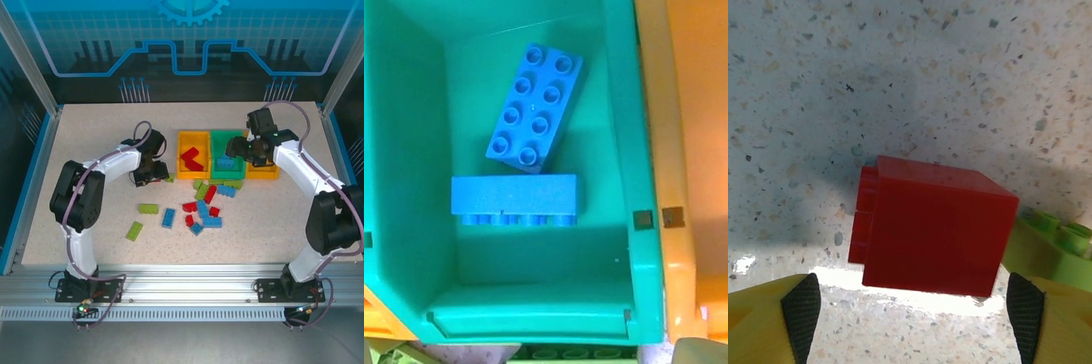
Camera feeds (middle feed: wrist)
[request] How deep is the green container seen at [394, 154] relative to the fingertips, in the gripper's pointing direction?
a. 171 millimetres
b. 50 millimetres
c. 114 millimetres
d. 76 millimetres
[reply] c
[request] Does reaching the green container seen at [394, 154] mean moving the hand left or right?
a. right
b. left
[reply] b
